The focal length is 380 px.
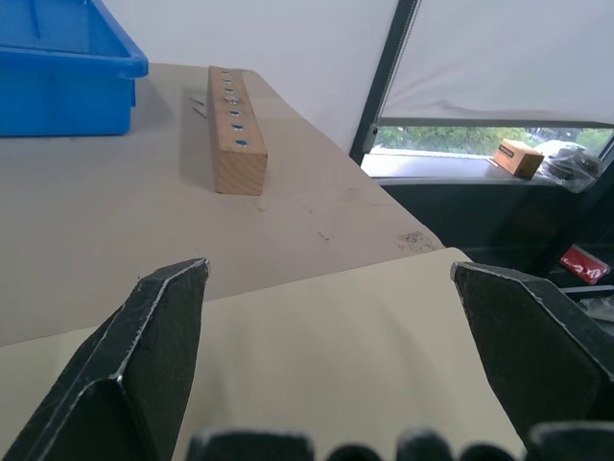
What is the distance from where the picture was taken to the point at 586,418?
2.34 inches

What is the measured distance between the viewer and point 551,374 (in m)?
0.067

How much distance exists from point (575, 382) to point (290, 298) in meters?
0.139

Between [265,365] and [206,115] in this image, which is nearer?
[265,365]

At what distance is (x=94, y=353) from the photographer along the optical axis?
0.060 m

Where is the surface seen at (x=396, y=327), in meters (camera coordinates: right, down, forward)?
(0.046, 0.048, 0.186)

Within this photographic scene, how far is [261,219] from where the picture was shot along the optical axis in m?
0.251

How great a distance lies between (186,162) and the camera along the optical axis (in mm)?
291

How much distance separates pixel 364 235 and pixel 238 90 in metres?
0.209

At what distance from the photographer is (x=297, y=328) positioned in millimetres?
171

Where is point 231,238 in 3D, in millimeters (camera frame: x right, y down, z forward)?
(-42, 5, 227)

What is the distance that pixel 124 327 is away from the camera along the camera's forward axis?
0.210 ft

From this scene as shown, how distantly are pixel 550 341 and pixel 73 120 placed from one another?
1.031 ft

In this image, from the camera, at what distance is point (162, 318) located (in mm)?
70

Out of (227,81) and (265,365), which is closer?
(265,365)

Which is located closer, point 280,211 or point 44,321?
point 44,321

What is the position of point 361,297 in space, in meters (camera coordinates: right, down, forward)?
(0.031, 0.036, 0.202)

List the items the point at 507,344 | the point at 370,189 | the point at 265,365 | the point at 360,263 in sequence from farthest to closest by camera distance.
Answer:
the point at 370,189, the point at 360,263, the point at 265,365, the point at 507,344

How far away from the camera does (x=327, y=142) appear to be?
397 mm

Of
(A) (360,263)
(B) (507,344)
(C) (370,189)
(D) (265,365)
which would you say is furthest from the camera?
(C) (370,189)

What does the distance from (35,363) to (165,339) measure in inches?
4.02

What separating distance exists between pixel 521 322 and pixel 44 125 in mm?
313
